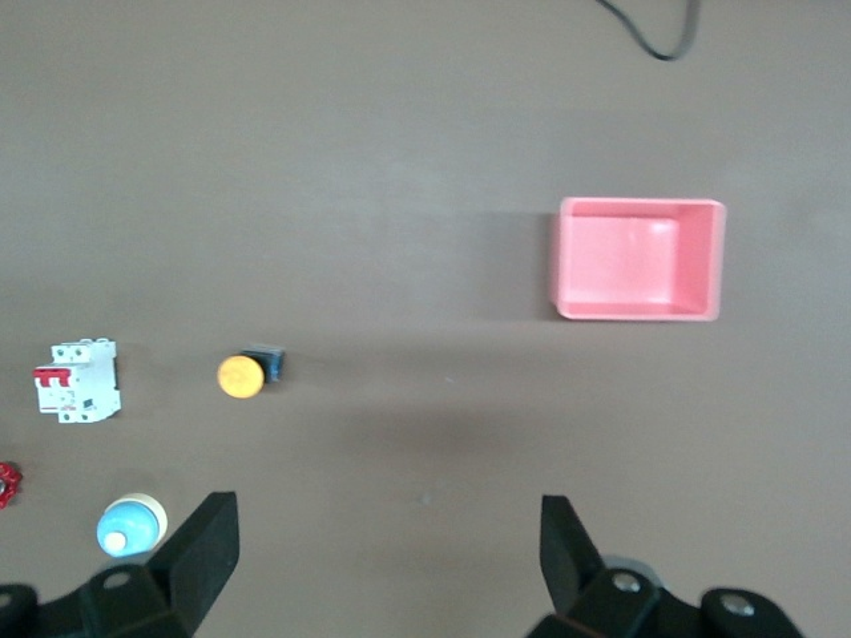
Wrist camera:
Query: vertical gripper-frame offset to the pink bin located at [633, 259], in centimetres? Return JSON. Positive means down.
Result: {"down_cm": -8.0}
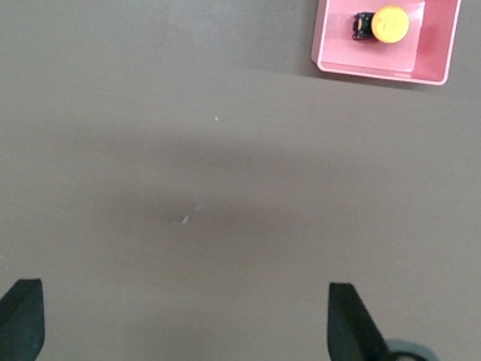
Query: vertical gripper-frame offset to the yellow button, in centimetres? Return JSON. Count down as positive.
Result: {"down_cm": -12.0}
